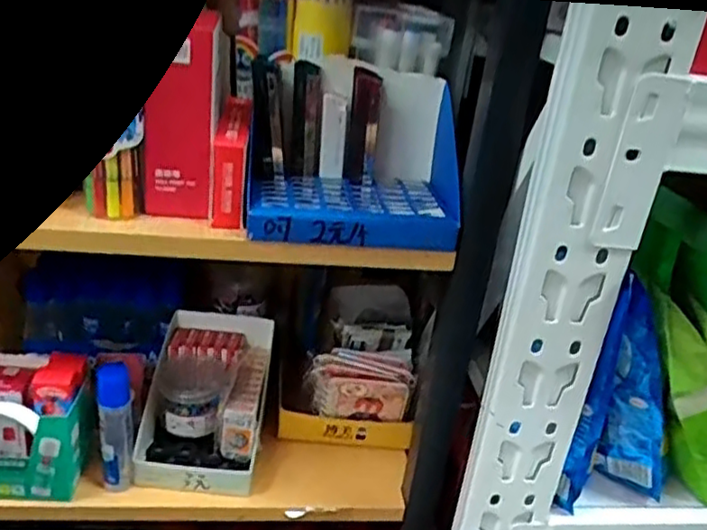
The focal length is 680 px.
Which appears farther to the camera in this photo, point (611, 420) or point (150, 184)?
point (611, 420)

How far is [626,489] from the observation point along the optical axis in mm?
620

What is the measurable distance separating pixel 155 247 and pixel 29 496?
26.5 centimetres

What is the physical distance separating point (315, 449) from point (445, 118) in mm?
353

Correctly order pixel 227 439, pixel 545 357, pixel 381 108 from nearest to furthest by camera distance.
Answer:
pixel 545 357 < pixel 381 108 < pixel 227 439

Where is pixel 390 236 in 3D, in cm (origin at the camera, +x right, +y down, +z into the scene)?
(2.8, -2.2, 53.0)

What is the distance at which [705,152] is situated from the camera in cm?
42.7

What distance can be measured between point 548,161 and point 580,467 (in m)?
0.263

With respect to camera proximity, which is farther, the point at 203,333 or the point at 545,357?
the point at 203,333

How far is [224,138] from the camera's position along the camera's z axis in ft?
1.652

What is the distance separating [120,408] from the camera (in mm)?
589

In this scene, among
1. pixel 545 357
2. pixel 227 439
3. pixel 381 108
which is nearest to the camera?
pixel 545 357

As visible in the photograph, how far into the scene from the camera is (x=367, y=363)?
0.686 metres

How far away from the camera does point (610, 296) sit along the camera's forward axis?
1.573 ft

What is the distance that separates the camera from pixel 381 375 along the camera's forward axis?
2.217 feet

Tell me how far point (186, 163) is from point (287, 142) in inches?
3.52

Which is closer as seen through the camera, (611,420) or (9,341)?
(611,420)

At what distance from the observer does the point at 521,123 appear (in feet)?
1.650

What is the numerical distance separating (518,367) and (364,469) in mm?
255

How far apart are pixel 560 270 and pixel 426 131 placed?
190 millimetres

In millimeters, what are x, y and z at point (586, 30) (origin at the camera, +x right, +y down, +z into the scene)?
(138, -139, 402)

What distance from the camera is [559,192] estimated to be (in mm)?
443

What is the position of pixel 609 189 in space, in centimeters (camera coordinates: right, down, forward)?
(16.6, -4.9, 44.1)
